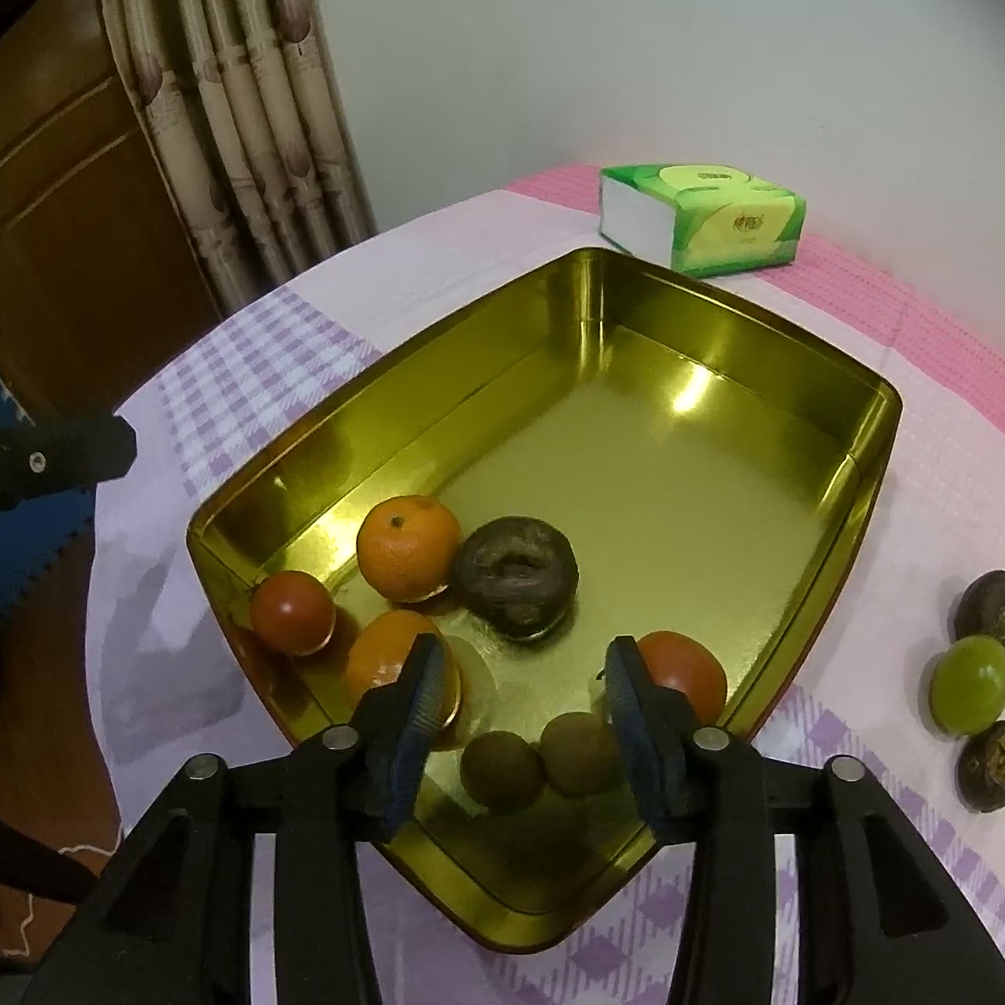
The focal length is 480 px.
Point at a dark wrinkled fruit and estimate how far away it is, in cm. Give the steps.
Location: (518, 578)
Edges: (468, 536), (569, 611)
Apparent size = sqrt((569 - 468)^2 + (611 - 536)^2) = 126 px
Real size ≈ 4.1 cm
Distance from the camera = focal length * real size / apparent size = 480 * 4.1 / 126 = 15.6 cm
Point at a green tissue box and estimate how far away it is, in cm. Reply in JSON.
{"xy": [702, 214], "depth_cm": 23.9}
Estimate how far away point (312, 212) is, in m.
0.818
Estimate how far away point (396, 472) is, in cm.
20.5
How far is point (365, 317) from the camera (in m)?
0.287
